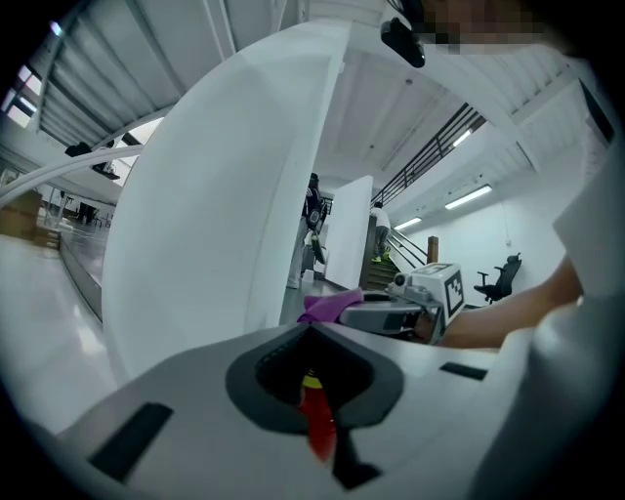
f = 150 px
Measured from the camera, the spot at pixel (350, 133) sits behind the spot at pixel (407, 170) by 103 cm.
Seen from the camera, the spot at pixel (398, 161) lies at a depth of 493 cm.
The spot at pixel (365, 140) has a depth from the camera of 450 cm.
The 3D distance between the spot at pixel (339, 270) and the spot at pixel (365, 140) comes to 497 cm.
Measured from the camera, the spot at pixel (339, 270) is 285 cm away.
